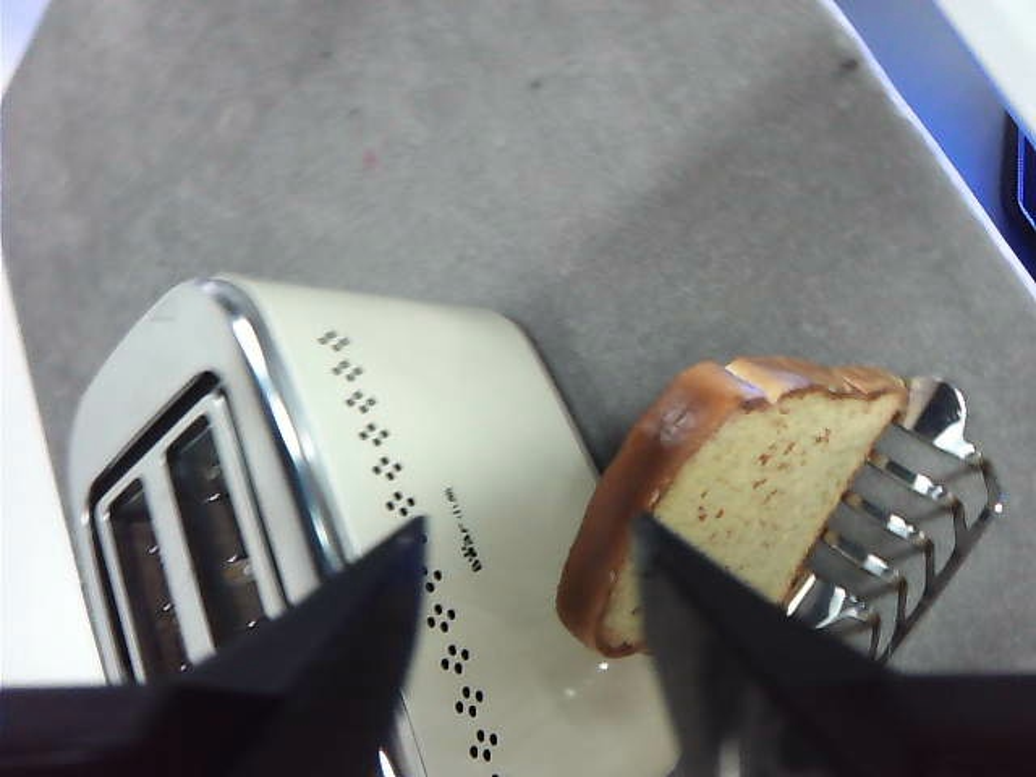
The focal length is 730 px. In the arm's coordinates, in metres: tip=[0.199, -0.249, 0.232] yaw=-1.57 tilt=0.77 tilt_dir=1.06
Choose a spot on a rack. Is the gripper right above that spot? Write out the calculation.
Rack: at (915, 518)
Spot straight below the gripper: (898, 454)
Gap right in the picture ≈ 0.006 m
Gap up in the picture ≈ -0.025 m
Picture right, in the arm's axes = (cos(yaw), sin(yaw)) = (cos(-1.57), sin(-1.57)) = (0.001, -1.000)
Picture up, in the arm's axes = (-sin(yaw), cos(yaw)) = (1.000, 0.001)
Move = gap right * picture right + gap up * picture up = 0.006 * (0.001, -1.000) + (-0.025) * (1.000, 0.001) = (-0.025, -0.006) m
Target = tip + move = (0.199, -0.249) + (-0.025, -0.006) = (0.174, -0.255) m
Length of the move = sqrt((-0.025)^2 + (-0.006)^2) = 0.026 m
Lined up (within 0.02 m)? 0.026 >= 0.02, so no
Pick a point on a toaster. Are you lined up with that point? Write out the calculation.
Toaster: at (439, 488)
Spot straight below the gripper: (898, 454)
Gap right in the picture ≈ -0.121 m
Gap up in the picture ≈ -0.008 m
Picture right, in the arm's axes = (cos(yaw), sin(yaw)) = (cos(-1.57), sin(-1.57)) = (0.001, -1.000)
Picture up, in the arm's axes = (-sin(yaw), cos(yaw)) = (1.000, 0.001)
Move = gap right * picture right + gap up * picture up = -0.121 * (0.001, -1.000) + (-0.008) * (1.000, 0.001) = (-0.008, 0.121) m
Target = tip + move = (0.199, -0.249) + (-0.008, 0.121) = (0.191, -0.128) m
Length of the move = sqrt((-0.008)^2 + 0.121^2) = 0.121 m
Lined up (within 0.02 m)? 0.121 >= 0.02, so no
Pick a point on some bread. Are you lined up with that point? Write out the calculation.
Bread: at (737, 488)
Spot straight below the gripper: (898, 454)
Gap right in the picture ≈ -0.021 m
Gap up in the picture ≈ -0.003 m
Picture right, in the arm's axes = (cos(yaw), sin(yaw)) = (cos(-1.57), sin(-1.57)) = (0.001, -1.000)
Picture up, in the arm's axes = (-sin(yaw), cos(yaw)) = (1.000, 0.001)
Move = gap right * picture right + gap up * picture up = -0.021 * (0.001, -1.000) + (-0.003) * (1.000, 0.001) = (-0.003, 0.021) m
Target = tip + move = (0.199, -0.249) + (-0.003, 0.021) = (0.196, -0.228) m
Length of the move = sqrt((-0.003)^2 + 0.021^2) = 0.021 m
Lined up (within 0.02 m)? 0.021 >= 0.02, so no
